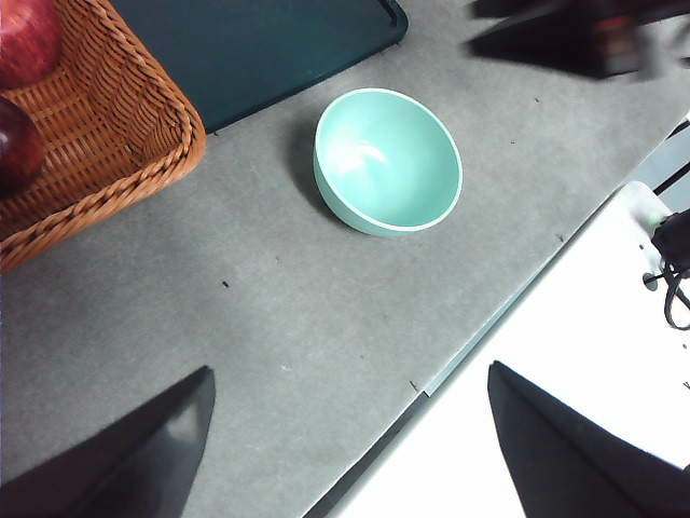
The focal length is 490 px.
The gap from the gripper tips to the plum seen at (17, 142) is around 25.7 cm.
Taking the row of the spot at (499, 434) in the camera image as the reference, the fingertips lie above it.
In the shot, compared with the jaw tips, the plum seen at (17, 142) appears higher.
